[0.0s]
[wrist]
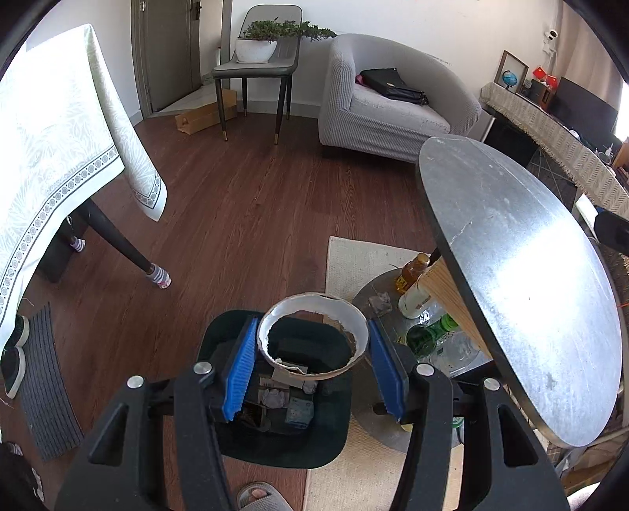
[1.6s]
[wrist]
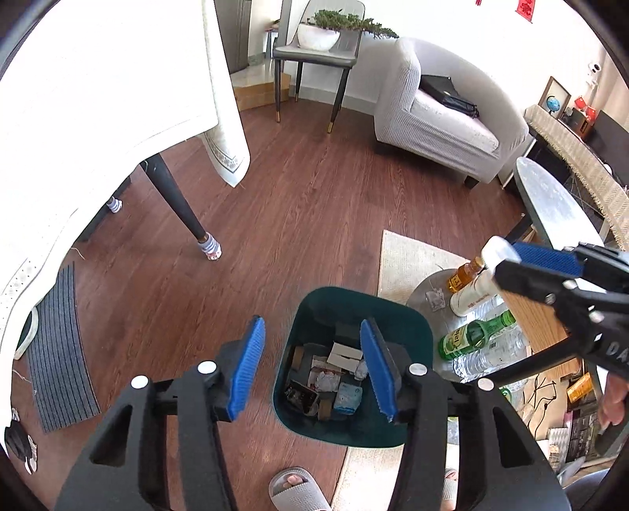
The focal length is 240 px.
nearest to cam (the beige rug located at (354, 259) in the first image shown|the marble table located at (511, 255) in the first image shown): the marble table
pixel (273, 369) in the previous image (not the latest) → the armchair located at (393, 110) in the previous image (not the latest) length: 103.4 cm
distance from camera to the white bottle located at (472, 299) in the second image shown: 46.6 cm
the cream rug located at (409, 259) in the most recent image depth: 77.1 cm
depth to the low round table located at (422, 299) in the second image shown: 54.3 cm
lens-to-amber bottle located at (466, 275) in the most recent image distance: 50.7 cm
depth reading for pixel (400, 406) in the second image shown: 6.2 cm
